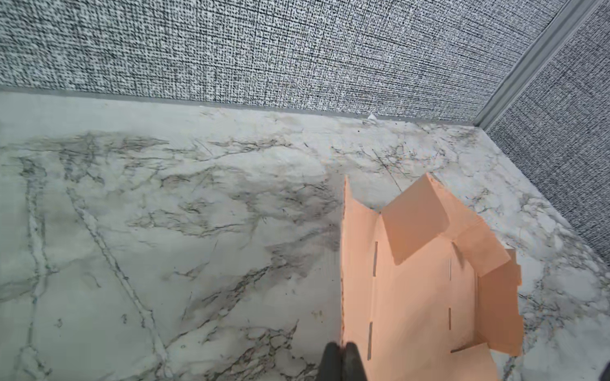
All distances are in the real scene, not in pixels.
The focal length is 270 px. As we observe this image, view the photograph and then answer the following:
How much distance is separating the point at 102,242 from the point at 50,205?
50 millimetres

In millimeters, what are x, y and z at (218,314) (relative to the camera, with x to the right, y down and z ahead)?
(-67, 92, 221)

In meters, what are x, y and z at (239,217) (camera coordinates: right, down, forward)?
(-0.063, 0.027, 0.282)

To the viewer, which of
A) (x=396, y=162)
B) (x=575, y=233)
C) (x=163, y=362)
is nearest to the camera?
(x=163, y=362)

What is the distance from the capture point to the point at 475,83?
586 millimetres

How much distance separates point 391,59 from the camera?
473 millimetres

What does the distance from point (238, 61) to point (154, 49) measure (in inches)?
3.78

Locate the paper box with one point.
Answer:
[413, 303]

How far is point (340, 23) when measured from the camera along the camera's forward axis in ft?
1.32

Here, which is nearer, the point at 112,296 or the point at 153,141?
the point at 112,296

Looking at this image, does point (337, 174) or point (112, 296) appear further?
point (337, 174)

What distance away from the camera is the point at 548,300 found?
0.33m

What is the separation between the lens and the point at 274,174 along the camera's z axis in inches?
13.13

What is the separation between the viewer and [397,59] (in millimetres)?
477

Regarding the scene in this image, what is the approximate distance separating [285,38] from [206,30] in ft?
0.33

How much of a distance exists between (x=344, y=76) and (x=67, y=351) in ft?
1.46

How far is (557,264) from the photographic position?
38.7 cm

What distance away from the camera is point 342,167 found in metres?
0.38
